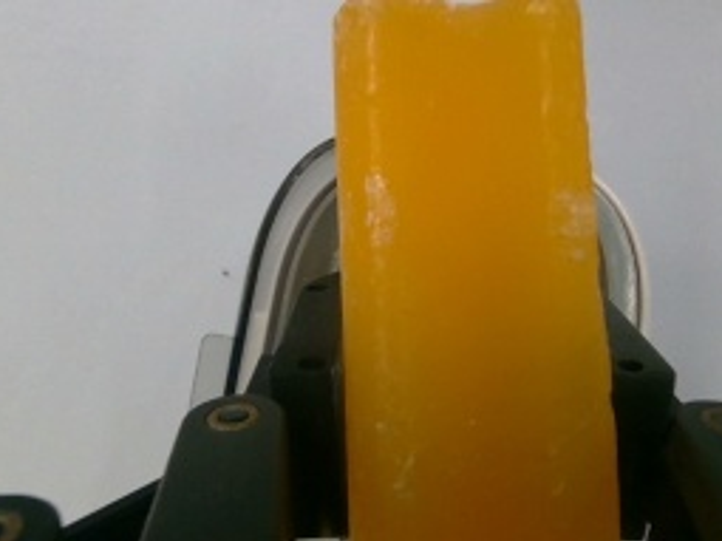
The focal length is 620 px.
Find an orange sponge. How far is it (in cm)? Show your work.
Location: (471, 369)
Edges: (344, 345), (607, 335)
Apparent size = √((607 - 344)² + (345 - 335)²) = 263 px
True size ≈ 3.4 cm
Distance = focal length × true size / apparent size = 620 × 3.4 / 263 = 8.0 cm
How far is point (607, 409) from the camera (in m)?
0.077
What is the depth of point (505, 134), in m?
0.079
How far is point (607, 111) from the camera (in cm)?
18.6
